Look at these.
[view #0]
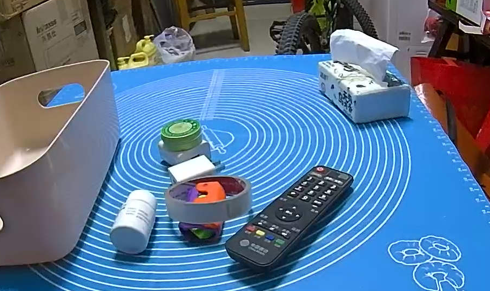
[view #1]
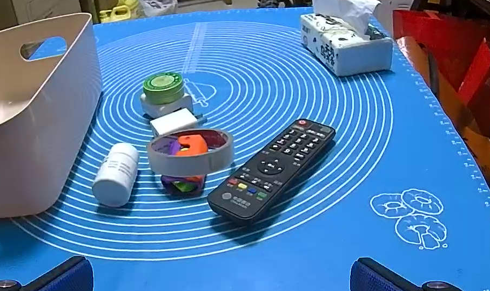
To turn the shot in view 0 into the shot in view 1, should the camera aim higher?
no
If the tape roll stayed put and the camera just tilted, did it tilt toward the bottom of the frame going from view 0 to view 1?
yes
